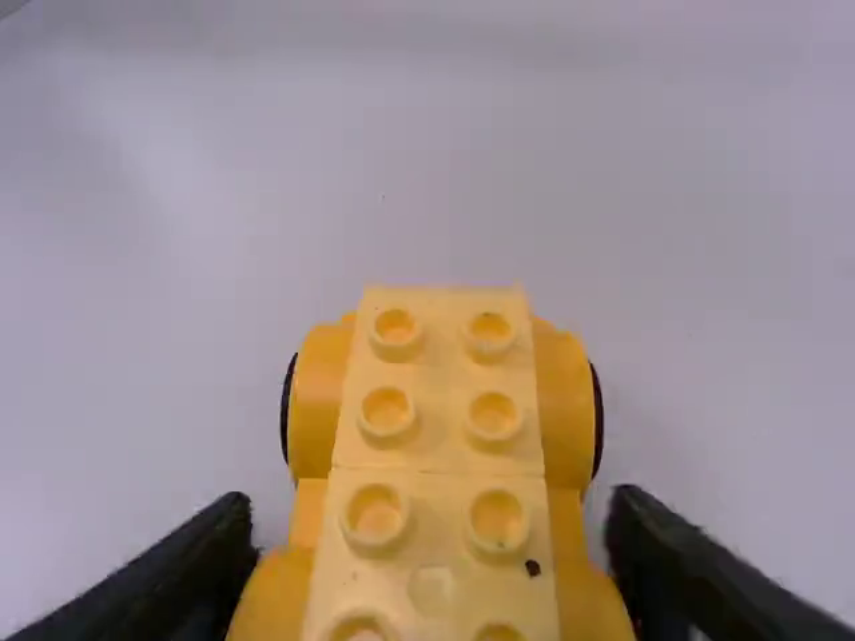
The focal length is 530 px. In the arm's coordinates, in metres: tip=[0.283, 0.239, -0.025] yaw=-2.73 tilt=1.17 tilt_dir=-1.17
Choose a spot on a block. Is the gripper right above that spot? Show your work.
Block: at (429, 557)
Going straight down, the gripper lands at: (432, 518)
Error right in the image ≈ -0.001 m
Error up in the image ≈ -0.015 m
Image right, in the arm's axes = (cos(yaw), sin(yaw)) = (cos(-2.73), sin(-2.73)) = (-0.916, -0.400)
Image up, in the arm's axes = (-sin(yaw), cos(yaw)) = (0.400, -0.916)
Move = error right × image right + error up × image up = -0.001 × (-0.916, -0.400) + (-0.015) × (0.400, -0.916) = (-0.005, 0.014) m
New position = tip + move = (0.283, 0.239) + (-0.005, 0.014) = (0.278, 0.253) m
Distance to move = √((-0.005)² + 0.014²) = 0.015 m
Lined up (within 0.02 m)? 0.015 < 0.02, so yes
